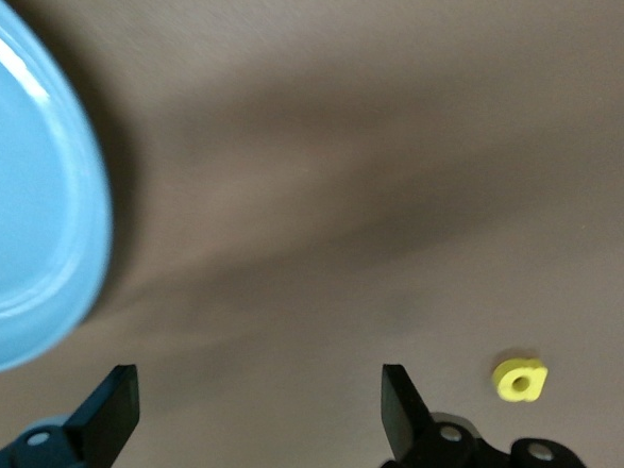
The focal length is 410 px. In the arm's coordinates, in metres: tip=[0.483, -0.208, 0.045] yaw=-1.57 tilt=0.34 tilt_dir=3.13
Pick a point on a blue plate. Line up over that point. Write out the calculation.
Blue plate: at (7, 223)
Spot straight below the gripper: (267, 295)
Error right in the image ≈ -0.117 m
Error up in the image ≈ 0.046 m
Image right, in the arm's axes = (cos(yaw), sin(yaw)) = (cos(-1.57), sin(-1.57)) = (0.001, -1.000)
Image up, in the arm's axes = (-sin(yaw), cos(yaw)) = (1.000, 0.001)
Move = error right × image right + error up × image up = -0.117 × (0.001, -1.000) + 0.046 × (1.000, 0.001) = (0.046, 0.117) m
Goal = tip + move = (0.483, -0.208) + (0.046, 0.117) = (0.529, -0.091) m
Length of the move = √(0.046² + 0.117²) = 0.126 m
Lined up already (within 0.02 m)? 0.126 ≥ 0.02, so no
